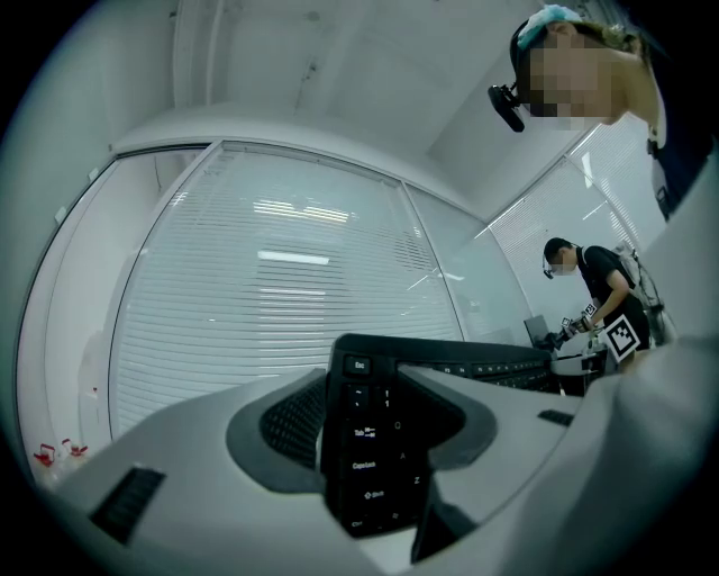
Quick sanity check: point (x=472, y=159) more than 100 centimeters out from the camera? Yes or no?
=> yes
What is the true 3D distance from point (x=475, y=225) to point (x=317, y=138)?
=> 159.4 centimeters
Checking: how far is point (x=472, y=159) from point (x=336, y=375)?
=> 268.4 centimeters
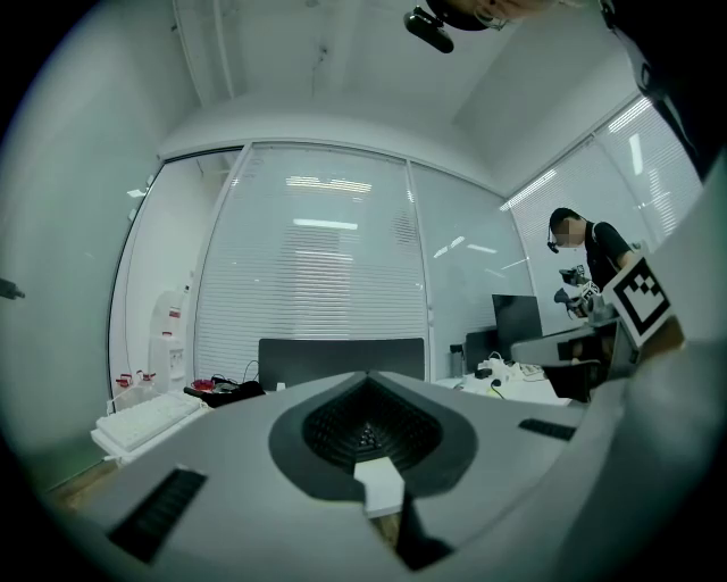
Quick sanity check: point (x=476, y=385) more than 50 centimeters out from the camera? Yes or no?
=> yes
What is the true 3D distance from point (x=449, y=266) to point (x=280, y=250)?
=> 99.3 centimeters
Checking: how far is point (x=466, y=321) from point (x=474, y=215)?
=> 90.1 centimeters
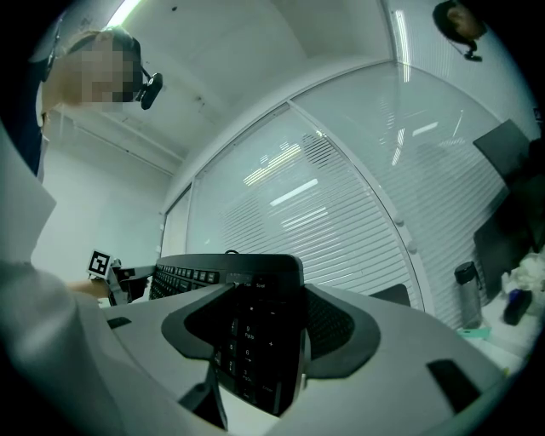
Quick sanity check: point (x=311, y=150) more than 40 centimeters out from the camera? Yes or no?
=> yes
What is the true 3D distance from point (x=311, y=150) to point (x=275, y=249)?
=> 52.1 centimeters
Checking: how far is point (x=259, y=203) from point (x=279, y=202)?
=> 12.2 centimeters
